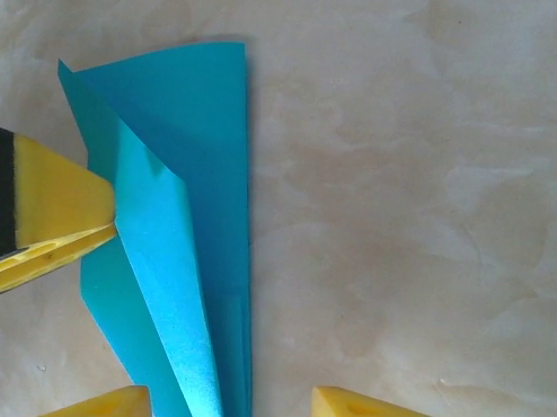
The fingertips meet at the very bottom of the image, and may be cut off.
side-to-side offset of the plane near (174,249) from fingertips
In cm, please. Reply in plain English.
The left/right displacement of the plane near (174,249) relative to the tool tip is 2.0 cm to the left.
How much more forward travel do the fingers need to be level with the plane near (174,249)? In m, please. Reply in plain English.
The approach depth from the fingertips to the plane near (174,249) is about 0.072 m.
